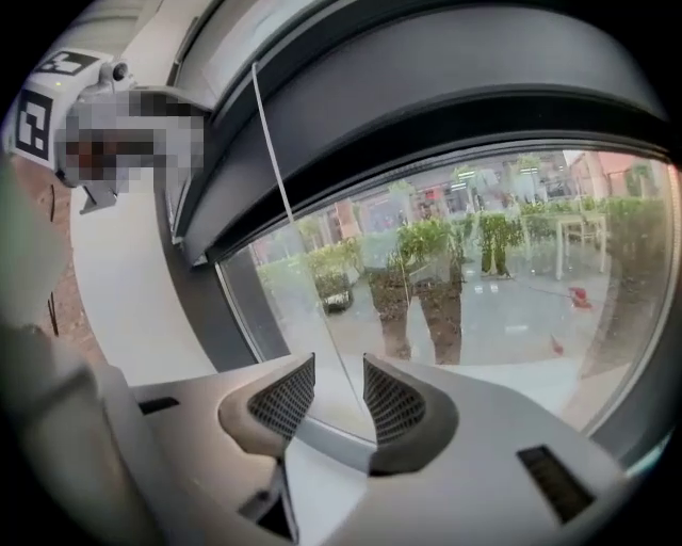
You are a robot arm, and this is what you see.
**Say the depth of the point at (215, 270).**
14 in

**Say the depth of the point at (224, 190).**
5 in

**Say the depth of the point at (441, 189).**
5 in

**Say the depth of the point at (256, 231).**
9 in

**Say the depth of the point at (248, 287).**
14 in

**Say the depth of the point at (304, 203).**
6 in

